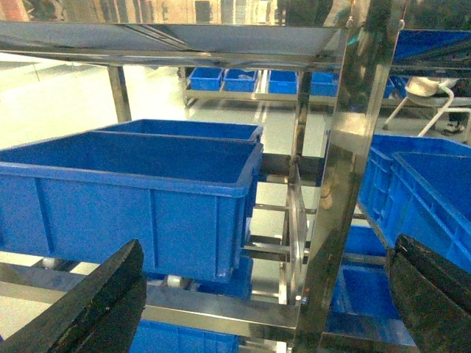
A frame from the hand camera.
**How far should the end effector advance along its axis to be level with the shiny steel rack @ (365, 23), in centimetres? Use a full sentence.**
The along-axis distance from the fingertips to the shiny steel rack @ (365, 23) works out to 17.1 centimeters.

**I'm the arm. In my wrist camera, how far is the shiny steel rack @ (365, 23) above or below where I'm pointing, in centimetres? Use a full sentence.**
In end-effector coordinates, the vertical delta from the gripper's pointing axis to the shiny steel rack @ (365, 23) is 6.1 centimeters up.

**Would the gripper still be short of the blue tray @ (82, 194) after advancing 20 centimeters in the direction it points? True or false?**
True.

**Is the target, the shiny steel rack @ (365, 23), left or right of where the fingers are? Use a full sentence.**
Horizontally, the shiny steel rack @ (365, 23) is offset from the gripper to the right.

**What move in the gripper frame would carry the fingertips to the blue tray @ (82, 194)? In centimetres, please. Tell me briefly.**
Shift 24.8 centimeters left, 17.5 centimeters down and 30.8 centimeters forward.

